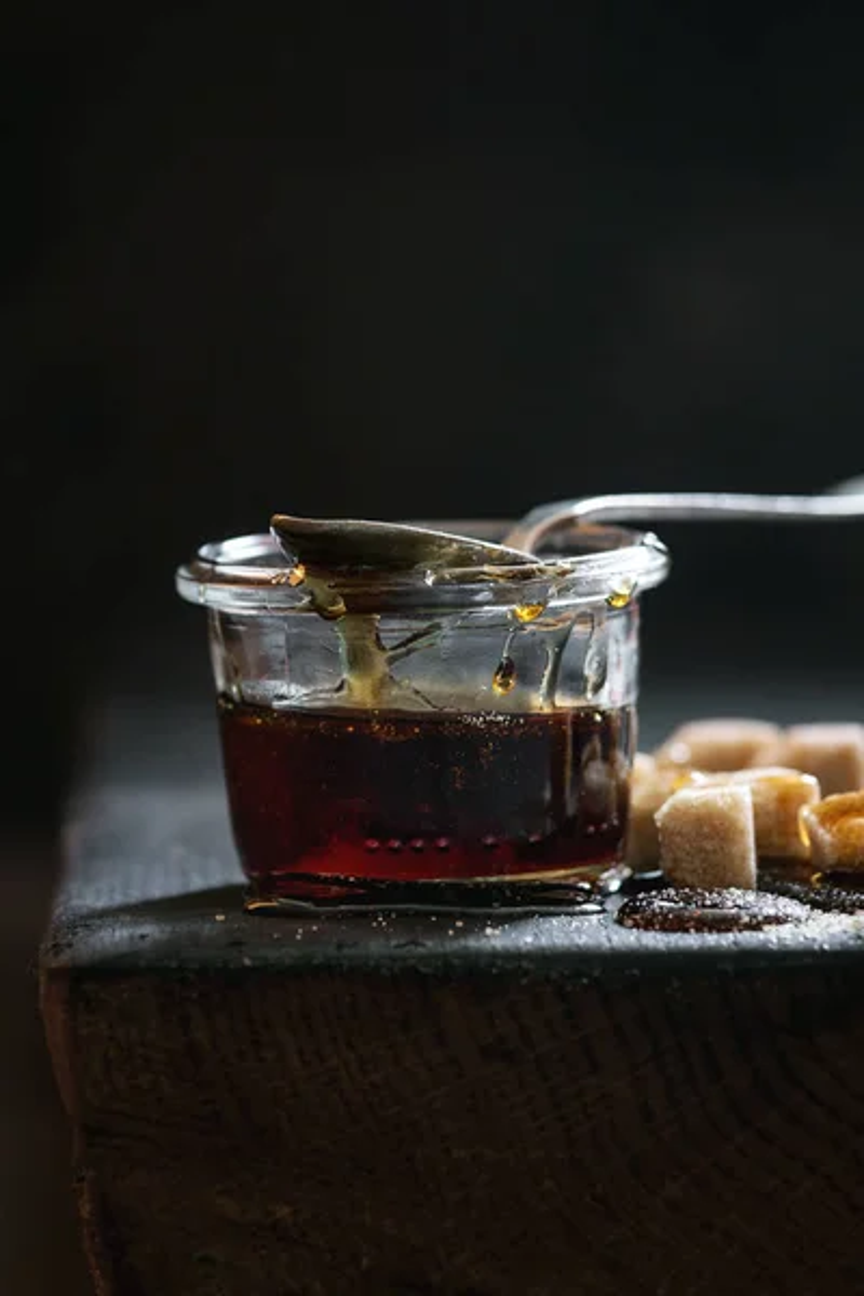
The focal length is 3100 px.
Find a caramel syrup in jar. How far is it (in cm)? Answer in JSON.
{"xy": [422, 798], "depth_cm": 43.7}
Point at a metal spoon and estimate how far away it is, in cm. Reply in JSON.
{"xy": [383, 545], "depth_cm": 43.4}
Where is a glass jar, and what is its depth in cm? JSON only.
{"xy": [428, 722], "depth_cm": 43.6}
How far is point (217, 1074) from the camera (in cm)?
41.8
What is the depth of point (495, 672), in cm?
44.1
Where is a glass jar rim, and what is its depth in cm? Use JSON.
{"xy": [435, 590], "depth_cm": 43.6}
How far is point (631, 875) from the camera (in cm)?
46.7
